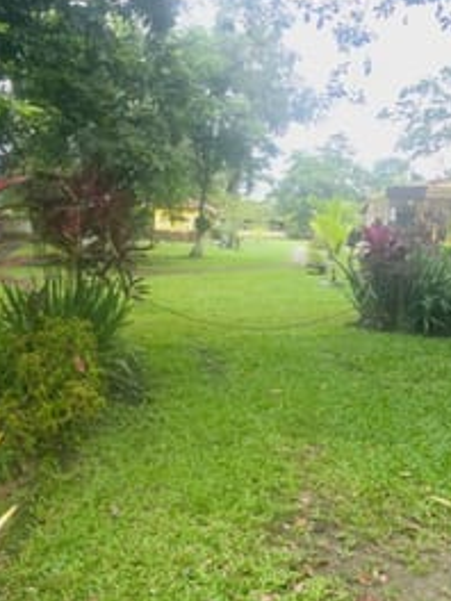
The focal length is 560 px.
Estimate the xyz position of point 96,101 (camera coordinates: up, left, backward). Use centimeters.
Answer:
(131, 87, -357)

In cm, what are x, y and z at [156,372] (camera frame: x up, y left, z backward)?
(-62, 65, -487)

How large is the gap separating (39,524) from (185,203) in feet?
56.9

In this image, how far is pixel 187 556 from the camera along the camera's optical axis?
230cm

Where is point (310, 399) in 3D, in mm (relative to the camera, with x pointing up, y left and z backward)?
(-754, -599, -4470)

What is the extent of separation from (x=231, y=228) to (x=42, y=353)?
24.5 metres

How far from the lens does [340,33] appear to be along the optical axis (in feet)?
21.8

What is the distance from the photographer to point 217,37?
1854 centimetres

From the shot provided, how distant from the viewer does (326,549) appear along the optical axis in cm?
250

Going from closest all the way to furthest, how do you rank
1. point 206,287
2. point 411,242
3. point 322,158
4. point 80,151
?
point 80,151 < point 411,242 < point 206,287 < point 322,158

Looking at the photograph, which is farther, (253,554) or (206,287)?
(206,287)

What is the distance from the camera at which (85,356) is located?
354 cm

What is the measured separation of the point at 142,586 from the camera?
82.8 inches

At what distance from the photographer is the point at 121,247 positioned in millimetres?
4322

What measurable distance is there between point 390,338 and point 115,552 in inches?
212

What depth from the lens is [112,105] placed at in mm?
3758

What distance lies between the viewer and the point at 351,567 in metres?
2.39

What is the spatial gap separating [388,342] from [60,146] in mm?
4273

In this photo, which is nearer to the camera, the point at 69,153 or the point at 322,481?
the point at 322,481

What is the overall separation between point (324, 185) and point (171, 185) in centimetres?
2440

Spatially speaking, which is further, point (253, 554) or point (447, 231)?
point (447, 231)

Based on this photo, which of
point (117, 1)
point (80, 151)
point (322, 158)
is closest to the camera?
point (117, 1)

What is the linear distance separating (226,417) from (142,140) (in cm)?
690
